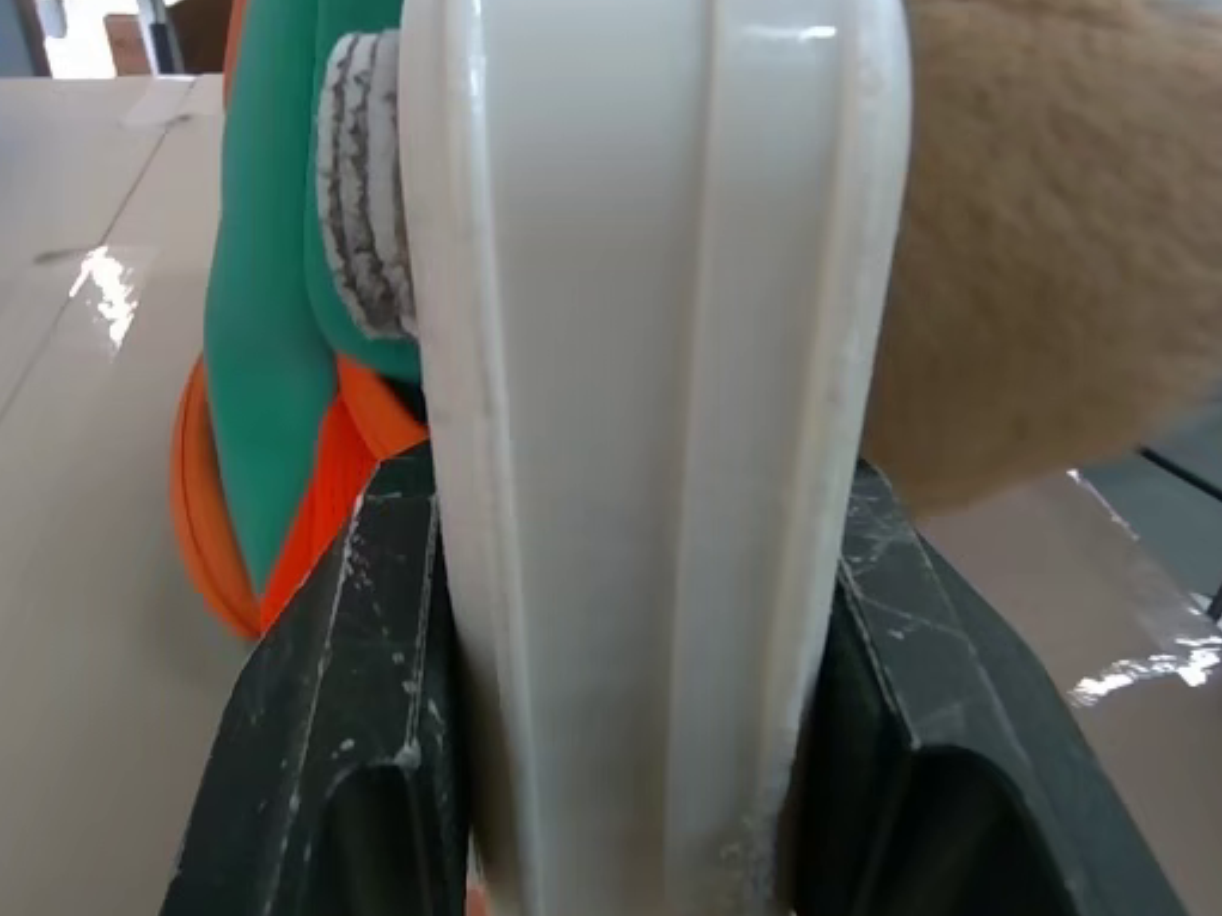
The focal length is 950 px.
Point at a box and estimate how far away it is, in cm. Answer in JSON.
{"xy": [663, 304], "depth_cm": 5.5}
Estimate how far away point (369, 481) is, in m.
0.075
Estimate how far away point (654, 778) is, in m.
0.063
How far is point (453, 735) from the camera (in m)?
0.062
